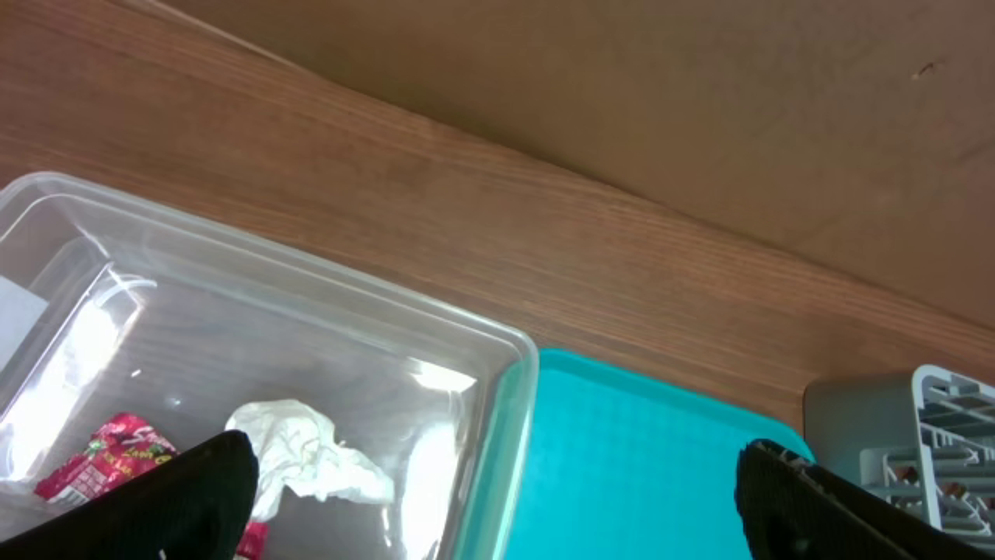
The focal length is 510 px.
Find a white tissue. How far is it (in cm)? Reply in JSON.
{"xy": [305, 464], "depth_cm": 31.3}
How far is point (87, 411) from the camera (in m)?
0.326
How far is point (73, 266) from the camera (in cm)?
33.4
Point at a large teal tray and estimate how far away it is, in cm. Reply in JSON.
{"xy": [638, 442], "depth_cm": 42.7}
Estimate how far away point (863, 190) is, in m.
0.447
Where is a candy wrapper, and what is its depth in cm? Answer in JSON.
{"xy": [129, 450], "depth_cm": 30.4}
